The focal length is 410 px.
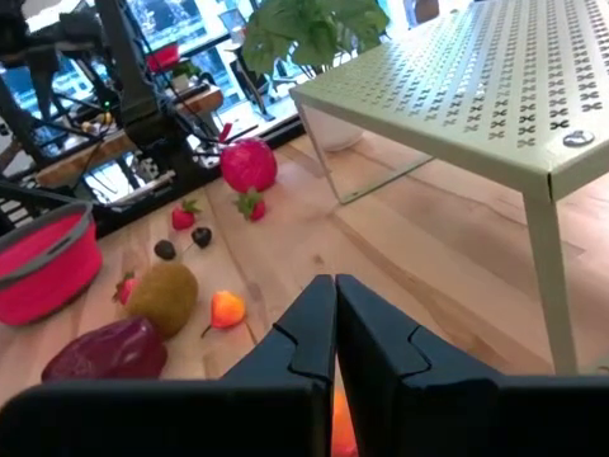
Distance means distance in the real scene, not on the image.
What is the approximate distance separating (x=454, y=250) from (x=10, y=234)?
58.7 cm

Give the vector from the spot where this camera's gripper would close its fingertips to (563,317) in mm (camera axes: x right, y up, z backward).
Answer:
(101, -21, -67)

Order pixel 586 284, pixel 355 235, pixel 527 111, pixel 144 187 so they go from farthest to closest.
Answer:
pixel 144 187
pixel 355 235
pixel 586 284
pixel 527 111

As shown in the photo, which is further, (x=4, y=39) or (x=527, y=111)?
(x=4, y=39)

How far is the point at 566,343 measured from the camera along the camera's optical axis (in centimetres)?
18.7

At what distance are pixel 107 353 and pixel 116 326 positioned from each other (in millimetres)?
27

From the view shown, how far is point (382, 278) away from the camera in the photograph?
335 millimetres

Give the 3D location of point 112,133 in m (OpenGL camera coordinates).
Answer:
(-0.777, 0.382, -1.658)

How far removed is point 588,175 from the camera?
14.1cm

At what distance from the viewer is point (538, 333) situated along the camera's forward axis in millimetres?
244

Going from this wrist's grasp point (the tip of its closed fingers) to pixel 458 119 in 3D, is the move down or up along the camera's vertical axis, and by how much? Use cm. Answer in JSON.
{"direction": "up", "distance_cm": 7.0}

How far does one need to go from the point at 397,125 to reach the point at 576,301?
155 mm

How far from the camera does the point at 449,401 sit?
45 mm

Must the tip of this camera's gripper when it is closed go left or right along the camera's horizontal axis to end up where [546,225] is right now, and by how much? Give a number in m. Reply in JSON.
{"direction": "right", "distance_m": 0.081}

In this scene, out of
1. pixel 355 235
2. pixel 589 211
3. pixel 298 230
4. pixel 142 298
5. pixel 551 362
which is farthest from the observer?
pixel 298 230

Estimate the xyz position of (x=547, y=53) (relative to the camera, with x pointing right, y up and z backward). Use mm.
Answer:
(133, 96, -225)

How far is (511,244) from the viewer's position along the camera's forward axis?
1.021 feet

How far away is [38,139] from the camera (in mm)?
1832

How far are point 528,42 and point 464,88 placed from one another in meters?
0.07

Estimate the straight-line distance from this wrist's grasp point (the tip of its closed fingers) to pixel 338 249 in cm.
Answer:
28.4

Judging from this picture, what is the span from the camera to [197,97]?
5.562 ft

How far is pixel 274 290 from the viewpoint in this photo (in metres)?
0.38

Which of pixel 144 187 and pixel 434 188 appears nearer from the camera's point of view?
pixel 434 188

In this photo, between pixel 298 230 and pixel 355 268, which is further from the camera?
pixel 298 230

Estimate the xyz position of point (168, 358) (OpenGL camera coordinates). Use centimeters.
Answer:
(-11.6, -11.1, -35.2)

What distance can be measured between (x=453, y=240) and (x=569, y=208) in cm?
8.9

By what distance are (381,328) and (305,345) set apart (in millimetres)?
15
